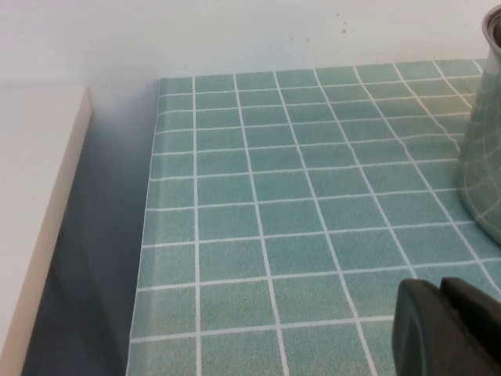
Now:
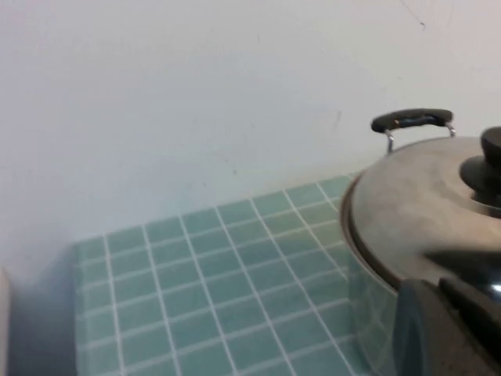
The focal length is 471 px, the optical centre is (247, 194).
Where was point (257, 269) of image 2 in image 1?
[352, 123]
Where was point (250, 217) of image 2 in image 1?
[351, 82]
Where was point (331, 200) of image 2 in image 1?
[447, 79]
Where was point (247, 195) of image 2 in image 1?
[350, 63]
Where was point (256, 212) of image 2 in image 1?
[358, 79]
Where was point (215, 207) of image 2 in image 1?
[313, 68]
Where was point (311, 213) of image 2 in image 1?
[422, 86]
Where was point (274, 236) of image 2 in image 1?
[376, 100]
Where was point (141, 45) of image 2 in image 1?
out of view
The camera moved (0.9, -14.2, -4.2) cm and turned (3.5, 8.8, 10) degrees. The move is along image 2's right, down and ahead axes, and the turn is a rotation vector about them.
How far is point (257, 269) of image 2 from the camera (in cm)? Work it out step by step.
Match in image 1: (352, 123)
Lens distortion: small
Corrected for the turn = (352, 123) rotated by (-3.5, -8.8, -10) degrees = (267, 143)
Parallax in y = 143 − 269 = -126 px
Pixels from centre = 143 − 194 = -51 px
Depth = (focal length × move down − pixels from centre × move ahead) / parallax = (471 × (-14.2) − (-51) × (-4.2)) / (-126) = (-6688.2 − 214.2) / (-126) = -6902.4 / (-126) = 54.8 cm
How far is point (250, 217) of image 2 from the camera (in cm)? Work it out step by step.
Match in image 1: (351, 82)
Lens distortion: small
Corrected for the turn = (351, 82) rotated by (-3.5, -8.8, -10) degrees = (259, 104)
Parallax in y = 104 − 217 = -113 px
Pixels from centre = 104 − 194 = -90 px
Depth = (focal length × move down − pixels from centre × move ahead) / parallax = (471 × (-14.2) − (-90) × (-4.2)) / (-113) = (-6688.2 − 378) / (-113) = -7066.2 / (-113) = 62.5 cm
